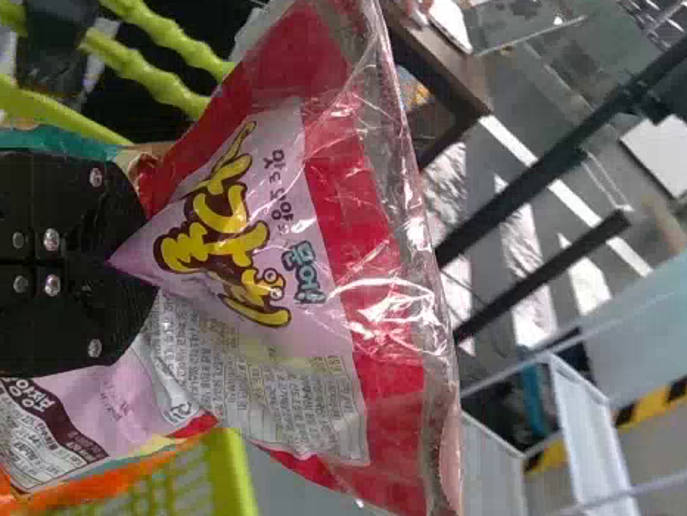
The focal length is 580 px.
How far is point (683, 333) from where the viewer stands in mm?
1881

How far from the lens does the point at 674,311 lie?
1.960m

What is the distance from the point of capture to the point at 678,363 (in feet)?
5.995

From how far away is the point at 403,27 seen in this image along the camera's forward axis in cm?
104.0

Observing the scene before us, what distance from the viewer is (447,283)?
2.762 m

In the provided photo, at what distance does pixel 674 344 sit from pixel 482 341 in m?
0.859

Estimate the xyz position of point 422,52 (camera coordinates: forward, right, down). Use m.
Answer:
(1.065, 0.145, -0.379)

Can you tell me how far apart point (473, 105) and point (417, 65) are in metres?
0.133

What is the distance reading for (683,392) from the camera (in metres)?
1.760

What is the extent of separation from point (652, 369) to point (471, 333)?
602mm

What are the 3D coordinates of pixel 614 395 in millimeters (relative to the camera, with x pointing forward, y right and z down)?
(1959, 919, 470)

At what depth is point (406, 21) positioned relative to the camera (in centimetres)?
107.0

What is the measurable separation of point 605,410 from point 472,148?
112.19 inches

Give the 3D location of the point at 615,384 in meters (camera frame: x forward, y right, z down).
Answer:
(1.988, 0.938, 0.436)

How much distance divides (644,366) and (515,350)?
2.761 ft

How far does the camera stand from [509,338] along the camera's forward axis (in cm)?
279.8

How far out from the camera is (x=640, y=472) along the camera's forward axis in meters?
1.723
